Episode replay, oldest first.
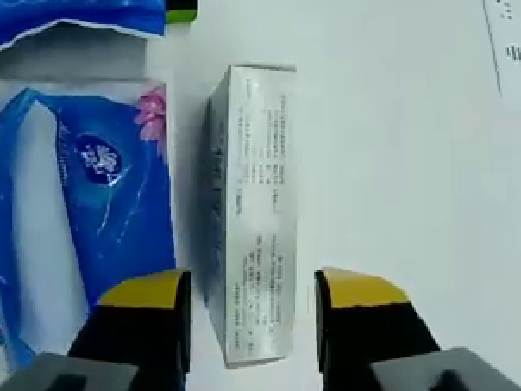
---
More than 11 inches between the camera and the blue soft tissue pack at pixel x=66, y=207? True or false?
False.
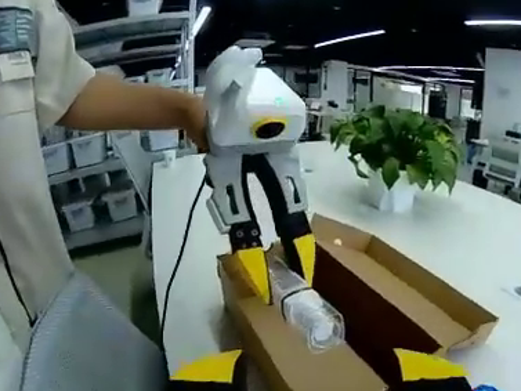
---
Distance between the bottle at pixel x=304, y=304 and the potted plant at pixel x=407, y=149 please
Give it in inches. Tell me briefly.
~23.9 inches
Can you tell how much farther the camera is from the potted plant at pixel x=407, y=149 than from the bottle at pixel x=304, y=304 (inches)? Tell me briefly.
Estimated 18.5 inches.
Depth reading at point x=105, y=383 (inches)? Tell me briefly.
About 8.9 inches from the camera.
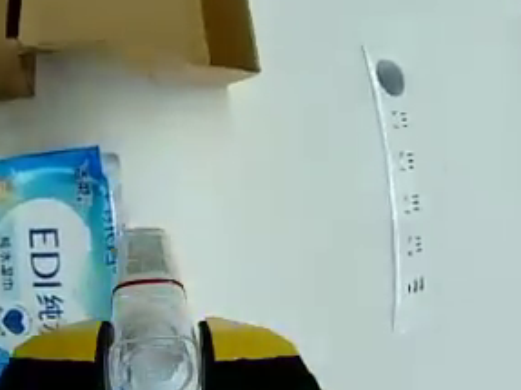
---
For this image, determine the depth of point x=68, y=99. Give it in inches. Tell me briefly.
Close to 9.5 inches.
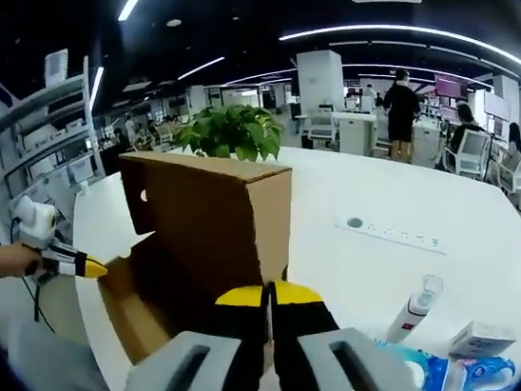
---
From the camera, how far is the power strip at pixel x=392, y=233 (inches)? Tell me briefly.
15.0 inches, roughly.
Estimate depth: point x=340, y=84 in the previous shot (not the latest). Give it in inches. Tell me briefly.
13.5 inches.
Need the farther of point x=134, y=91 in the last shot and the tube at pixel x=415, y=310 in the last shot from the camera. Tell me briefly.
Point x=134, y=91 in the last shot is further.
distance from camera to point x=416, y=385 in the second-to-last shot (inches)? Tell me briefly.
Estimated at 14.7 inches.
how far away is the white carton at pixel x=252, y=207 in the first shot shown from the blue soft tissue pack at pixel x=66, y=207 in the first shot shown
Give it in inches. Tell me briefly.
2.6 inches or so.
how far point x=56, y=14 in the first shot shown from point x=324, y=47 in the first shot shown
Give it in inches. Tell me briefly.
My estimate is 5.8 inches.
